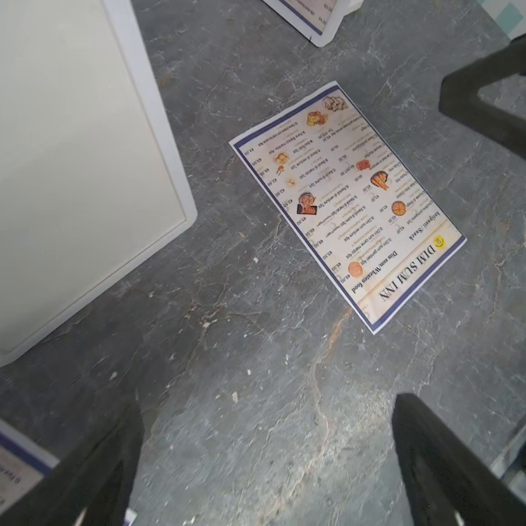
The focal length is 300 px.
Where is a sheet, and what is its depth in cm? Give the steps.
Position in the image: (373, 228)
Edges: (281, 113), (420, 286)
Span in the image = sqrt((420 - 281)**2 + (286 - 113)**2) = 222 px
Physical span ~ 20.9 cm
Distance from the camera = focal length * physical span / span in the image = 300 * 20.9 / 222 = 28.2 cm
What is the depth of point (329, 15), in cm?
32.0
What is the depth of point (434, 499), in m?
0.079
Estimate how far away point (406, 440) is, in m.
0.089
